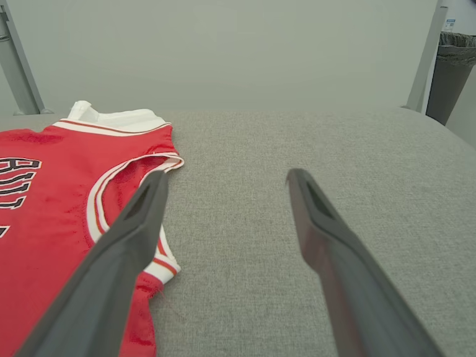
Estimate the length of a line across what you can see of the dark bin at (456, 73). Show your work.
Real span ~ 31.6 cm
Opposite edges: (448, 119), (464, 35)
Span in pixels = sqrt((464 - 448)**2 + (119 - 35)**2) = 86 px
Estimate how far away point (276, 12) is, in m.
0.633
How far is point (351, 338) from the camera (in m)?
0.062
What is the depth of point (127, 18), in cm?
65.8
